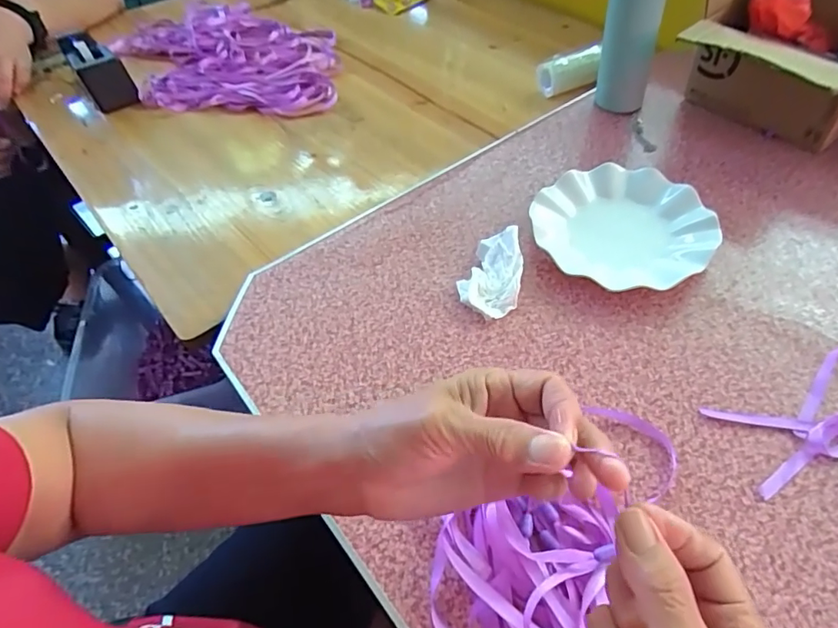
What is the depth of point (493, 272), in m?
0.485
